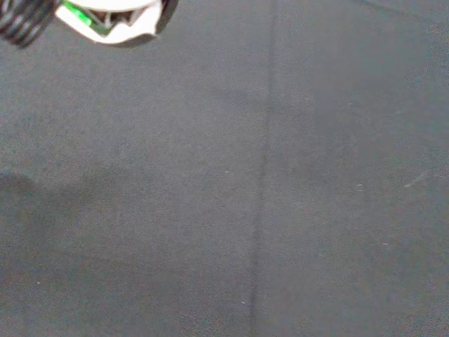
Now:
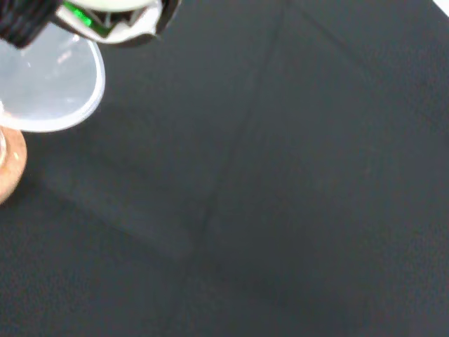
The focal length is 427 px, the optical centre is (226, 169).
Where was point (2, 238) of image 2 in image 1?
out of view
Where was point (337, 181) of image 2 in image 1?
[431, 178]
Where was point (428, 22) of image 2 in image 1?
out of view
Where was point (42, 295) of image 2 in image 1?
out of view
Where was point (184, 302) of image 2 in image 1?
out of view
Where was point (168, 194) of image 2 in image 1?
[180, 294]
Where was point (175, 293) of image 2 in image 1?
out of view
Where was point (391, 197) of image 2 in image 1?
out of view
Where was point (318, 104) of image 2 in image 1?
[360, 87]
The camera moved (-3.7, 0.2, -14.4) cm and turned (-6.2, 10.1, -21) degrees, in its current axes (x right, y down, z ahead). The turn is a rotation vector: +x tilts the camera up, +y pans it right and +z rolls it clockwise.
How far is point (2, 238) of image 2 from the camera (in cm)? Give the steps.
In image 1: out of view, so can't triangulate
Depth by eye ≈ 30.9 cm
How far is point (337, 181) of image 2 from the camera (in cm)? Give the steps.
In image 1: (431, 178)
Lens distortion: small
With the camera's turn undone = (431, 178) rotated by (6.2, -10.1, 21) degrees = (338, 189)
Parallax in y = 189 - 181 = 8 px, too small to triangulate
Depth by eye ≈ 53.0 cm
